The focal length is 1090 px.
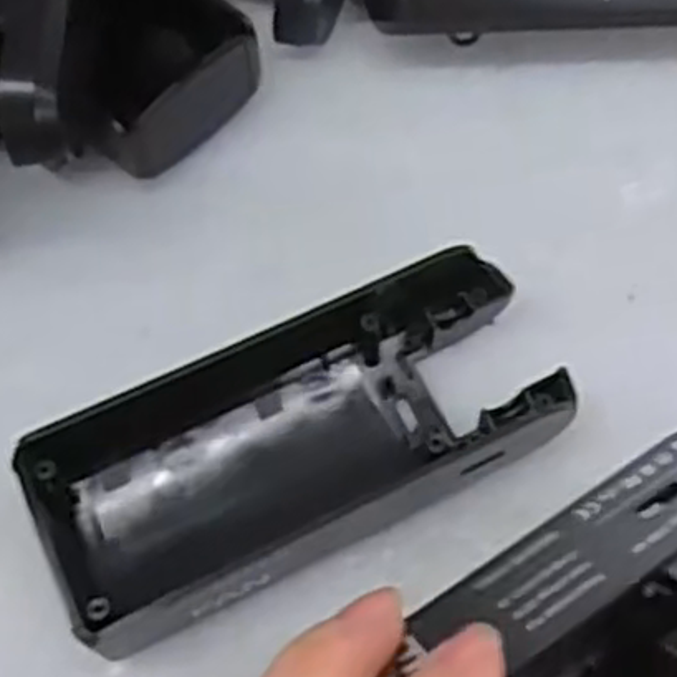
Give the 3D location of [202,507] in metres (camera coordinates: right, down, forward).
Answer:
(-0.029, 0.036, 0.239)

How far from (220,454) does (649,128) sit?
0.138 metres

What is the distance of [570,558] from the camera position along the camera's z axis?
0.190 m

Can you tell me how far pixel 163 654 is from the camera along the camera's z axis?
0.229 m

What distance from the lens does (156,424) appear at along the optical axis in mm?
244

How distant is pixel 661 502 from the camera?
194 mm

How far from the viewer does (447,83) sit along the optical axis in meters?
0.287

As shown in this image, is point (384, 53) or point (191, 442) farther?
point (384, 53)

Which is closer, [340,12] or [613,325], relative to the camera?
[613,325]

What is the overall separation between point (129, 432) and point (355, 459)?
0.162 ft

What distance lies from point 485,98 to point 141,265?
0.325 ft

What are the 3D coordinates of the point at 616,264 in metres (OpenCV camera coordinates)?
(0.068, -0.018, 0.262)

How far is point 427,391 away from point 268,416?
0.036 m

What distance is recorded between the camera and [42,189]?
0.279 m

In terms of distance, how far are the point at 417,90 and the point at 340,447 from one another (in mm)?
102

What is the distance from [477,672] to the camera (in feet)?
0.556

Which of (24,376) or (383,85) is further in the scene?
(383,85)

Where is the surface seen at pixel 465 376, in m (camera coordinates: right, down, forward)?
(0.029, 0.009, 0.249)

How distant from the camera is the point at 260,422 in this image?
0.245 m

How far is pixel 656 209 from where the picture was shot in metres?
0.268

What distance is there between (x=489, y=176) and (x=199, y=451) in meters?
0.100
